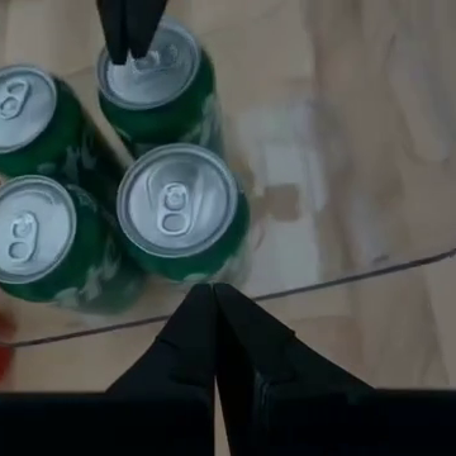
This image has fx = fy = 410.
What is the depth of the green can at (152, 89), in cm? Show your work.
Real size ~ 5.9 cm
Edges: (98, 94), (215, 85)
Size in pixels = sqrt((215 - 98)**2 + (94 - 85)**2) = 117 px
Depth = focal length * real size / size in pixels = 410 * 5.9 / 117 = 20.7 cm
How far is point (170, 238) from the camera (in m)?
0.18
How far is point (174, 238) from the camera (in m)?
0.18
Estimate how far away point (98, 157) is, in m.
0.24
